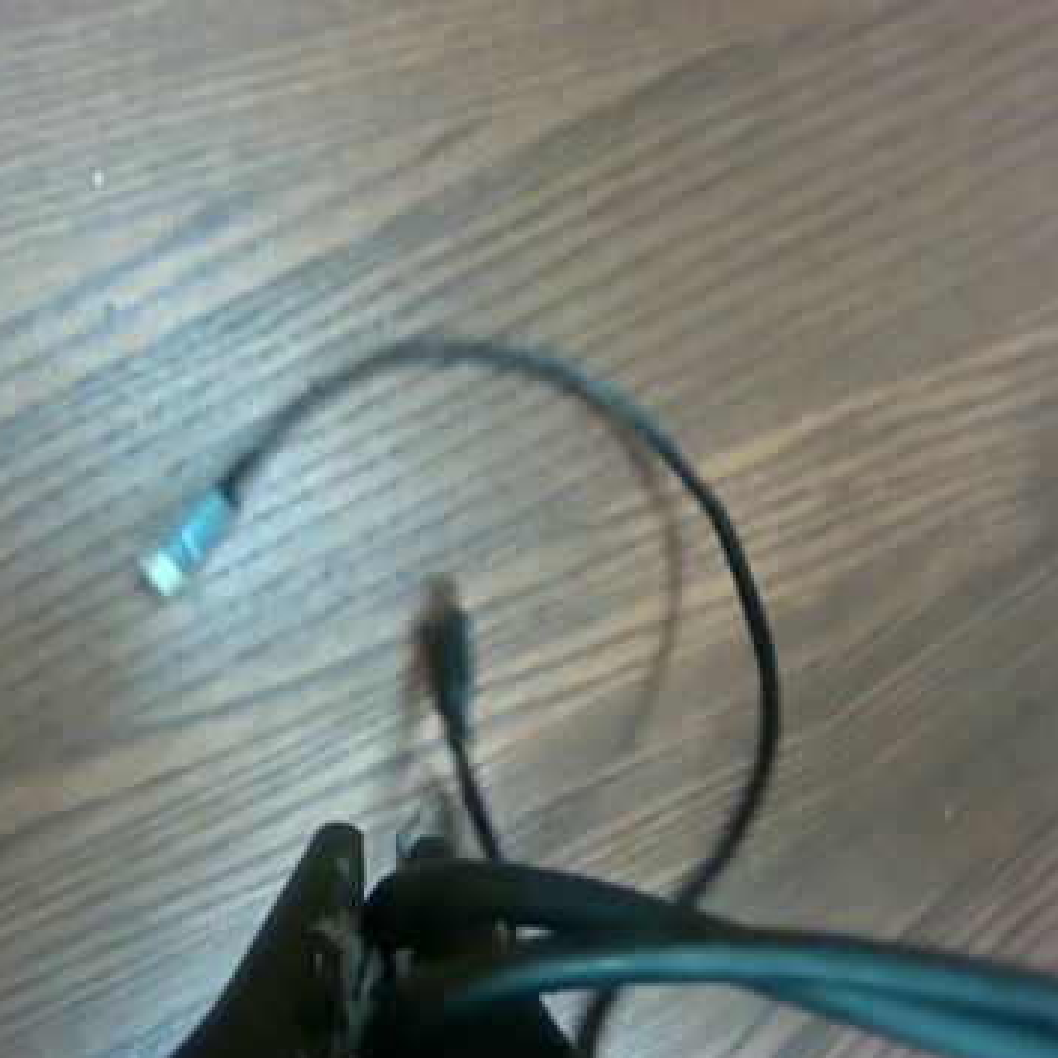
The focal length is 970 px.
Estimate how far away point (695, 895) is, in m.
0.29
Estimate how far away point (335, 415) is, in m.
0.27
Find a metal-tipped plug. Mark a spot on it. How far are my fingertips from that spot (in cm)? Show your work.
Where the fingertips would meet: at (389, 880), depth ≈ 9.5 cm
Metal-tipped plug: at (174, 561), depth ≈ 25.2 cm
Ahead = object depth − fingertip depth = 25.2 − 9.5 = 15.7 cm
Right of the fingertips ≈ -5.8 cm
Down from the fingertips ≈ -2.7 cm
Straight-line distance = √(ahead² + right² + down²) = √(15.7² + (-5.8)² + (-2.7)²) = 17.0 cm
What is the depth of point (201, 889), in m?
0.25
